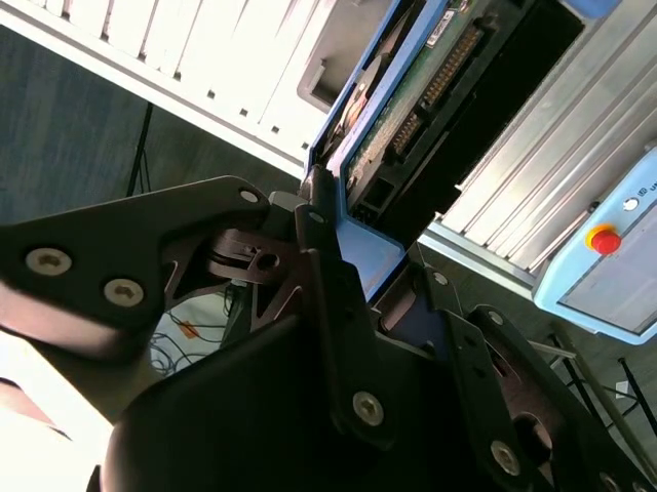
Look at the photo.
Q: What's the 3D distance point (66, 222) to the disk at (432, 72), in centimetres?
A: Approx. 9.9 centimetres.
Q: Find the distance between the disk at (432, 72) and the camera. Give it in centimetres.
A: Approx. 11.5 centimetres.
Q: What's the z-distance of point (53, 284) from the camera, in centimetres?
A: Approx. 6.4 centimetres.
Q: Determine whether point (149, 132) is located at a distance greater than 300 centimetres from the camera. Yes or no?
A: No.
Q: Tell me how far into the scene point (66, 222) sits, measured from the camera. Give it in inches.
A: Approx. 3.0 inches.
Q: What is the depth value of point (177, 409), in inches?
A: Approx. 2.3 inches.
